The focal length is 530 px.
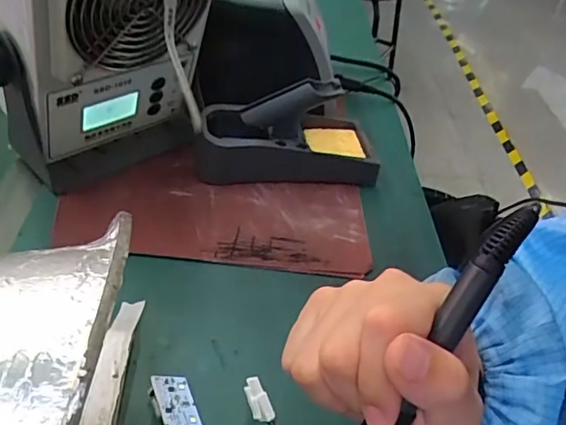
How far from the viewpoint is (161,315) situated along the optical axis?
374 mm

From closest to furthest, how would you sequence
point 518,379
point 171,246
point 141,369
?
point 518,379, point 141,369, point 171,246

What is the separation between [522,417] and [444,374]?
0.407 ft

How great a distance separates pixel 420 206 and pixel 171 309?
0.25 metres

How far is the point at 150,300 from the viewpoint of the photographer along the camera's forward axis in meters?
0.38

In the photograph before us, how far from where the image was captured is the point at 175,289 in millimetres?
393

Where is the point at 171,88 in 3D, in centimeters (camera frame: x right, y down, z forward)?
(-10.4, -11.6, 49.7)

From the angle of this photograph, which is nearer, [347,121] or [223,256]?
[223,256]

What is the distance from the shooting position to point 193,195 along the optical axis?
0.47 meters

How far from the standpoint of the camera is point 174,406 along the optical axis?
1.016 ft

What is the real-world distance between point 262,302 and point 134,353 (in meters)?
0.10

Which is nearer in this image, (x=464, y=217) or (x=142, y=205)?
(x=142, y=205)

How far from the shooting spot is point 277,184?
49.5 centimetres

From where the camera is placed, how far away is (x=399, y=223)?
47.0 cm

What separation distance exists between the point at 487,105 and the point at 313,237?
198.1 centimetres

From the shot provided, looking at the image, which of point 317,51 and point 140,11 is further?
point 317,51

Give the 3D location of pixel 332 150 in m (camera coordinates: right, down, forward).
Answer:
(0.047, -0.058, 0.500)

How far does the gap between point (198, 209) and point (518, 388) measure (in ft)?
0.94

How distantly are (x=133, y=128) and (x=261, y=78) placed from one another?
0.635 ft

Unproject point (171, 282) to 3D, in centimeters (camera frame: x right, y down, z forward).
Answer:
(-8.3, 5.2, 39.5)

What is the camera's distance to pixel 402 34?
2.13 metres

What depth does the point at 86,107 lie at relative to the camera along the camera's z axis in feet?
1.46

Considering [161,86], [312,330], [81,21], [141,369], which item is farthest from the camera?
[161,86]
